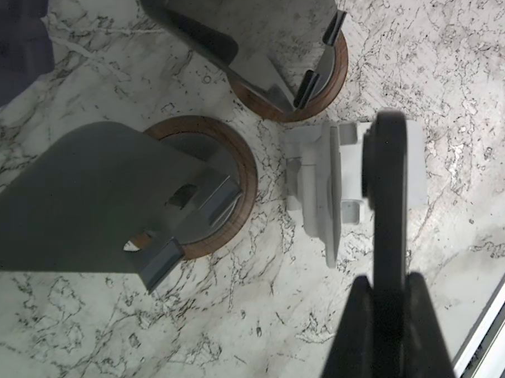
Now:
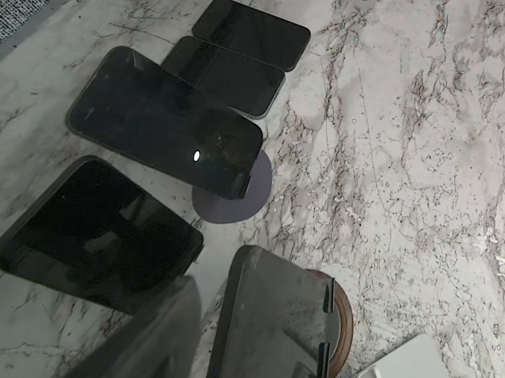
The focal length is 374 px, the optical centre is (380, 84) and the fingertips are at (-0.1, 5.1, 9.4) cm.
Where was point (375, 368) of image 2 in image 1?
[358, 123]
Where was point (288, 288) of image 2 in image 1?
out of view
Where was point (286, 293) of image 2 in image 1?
out of view
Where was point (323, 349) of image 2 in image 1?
[309, 77]
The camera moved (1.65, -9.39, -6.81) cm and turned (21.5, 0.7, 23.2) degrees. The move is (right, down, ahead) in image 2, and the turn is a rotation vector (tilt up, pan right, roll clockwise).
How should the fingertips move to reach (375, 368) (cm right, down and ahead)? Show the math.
Same point in image 1: (358, 123)
Lens distortion: small, but non-square pixels can throw off triangulation
Estimated depth ≈ 30.6 cm
Right of the camera ≈ -0.5 cm
Down from the camera ≈ 21.8 cm
Offset = (right, down, depth) − fingertips = (-0.5, 21.8, 30.6) − (-0.1, 5.1, 9.4) = (-0.4, 16.7, 21.2) cm
Would closing now pinch that exact spot? no
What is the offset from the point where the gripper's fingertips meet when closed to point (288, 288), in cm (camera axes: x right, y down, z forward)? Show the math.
Same point in image 1: out of view, so can't triangulate
Estimated depth ≈ 24.0 cm
Right of the camera ≈ -5.9 cm
Down from the camera ≈ 12.3 cm
Offset = (right, down, depth) − fingertips = (-5.9, 12.3, 24.0) − (-0.1, 5.1, 9.4) = (-5.8, 7.2, 14.6) cm
Would closing now pinch that exact spot? no
